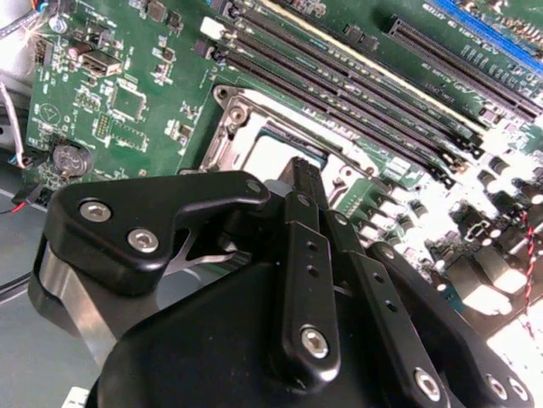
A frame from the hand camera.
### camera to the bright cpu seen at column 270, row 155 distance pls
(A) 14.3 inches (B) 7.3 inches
B

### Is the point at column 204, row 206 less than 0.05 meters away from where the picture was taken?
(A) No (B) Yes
A

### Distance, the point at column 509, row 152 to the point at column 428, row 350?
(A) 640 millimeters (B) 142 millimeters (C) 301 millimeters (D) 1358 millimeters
B

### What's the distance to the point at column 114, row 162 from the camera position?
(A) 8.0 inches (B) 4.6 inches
A

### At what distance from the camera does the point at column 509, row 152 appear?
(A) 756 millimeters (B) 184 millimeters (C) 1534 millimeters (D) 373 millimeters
B

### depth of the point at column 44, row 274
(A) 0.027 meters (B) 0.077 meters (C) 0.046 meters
B

